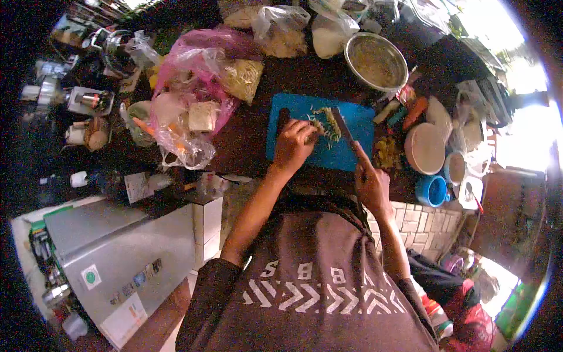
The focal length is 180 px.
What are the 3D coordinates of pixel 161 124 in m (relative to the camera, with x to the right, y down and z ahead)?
(-0.361, -0.170, 0.424)

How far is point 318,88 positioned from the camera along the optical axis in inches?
17.55

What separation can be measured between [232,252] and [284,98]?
1.299ft

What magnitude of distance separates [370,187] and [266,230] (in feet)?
0.84

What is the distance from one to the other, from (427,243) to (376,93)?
222.3 cm

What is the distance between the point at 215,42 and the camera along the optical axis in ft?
1.30

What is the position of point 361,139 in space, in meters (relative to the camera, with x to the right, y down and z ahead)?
(0.213, -0.116, 0.453)

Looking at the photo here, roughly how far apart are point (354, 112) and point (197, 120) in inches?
17.09

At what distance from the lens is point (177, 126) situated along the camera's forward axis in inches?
17.11

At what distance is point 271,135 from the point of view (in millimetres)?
457

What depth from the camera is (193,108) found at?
1.414ft

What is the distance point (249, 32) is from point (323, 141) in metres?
0.42

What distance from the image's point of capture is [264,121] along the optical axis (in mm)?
453

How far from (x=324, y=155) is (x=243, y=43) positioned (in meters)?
0.41

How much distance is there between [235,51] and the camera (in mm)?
411

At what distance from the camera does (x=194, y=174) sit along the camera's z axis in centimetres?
106.0

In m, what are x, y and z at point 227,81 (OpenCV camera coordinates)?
(-0.156, -0.277, 0.426)

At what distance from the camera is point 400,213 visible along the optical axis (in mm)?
1521
